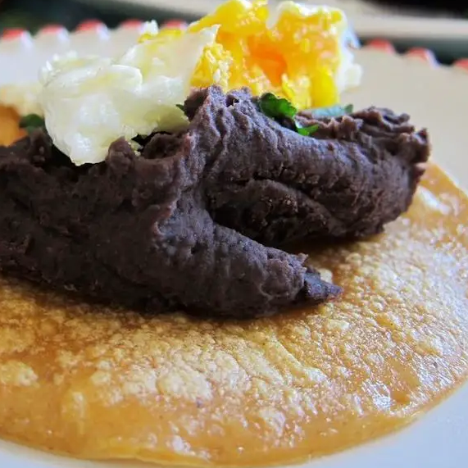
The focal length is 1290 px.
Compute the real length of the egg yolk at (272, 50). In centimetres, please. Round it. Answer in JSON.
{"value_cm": 4}

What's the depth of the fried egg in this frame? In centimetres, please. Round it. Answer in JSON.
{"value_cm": 25}

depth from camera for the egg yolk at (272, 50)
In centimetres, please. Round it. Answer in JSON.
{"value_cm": 27}

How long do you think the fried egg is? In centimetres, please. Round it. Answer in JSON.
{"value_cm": 7}

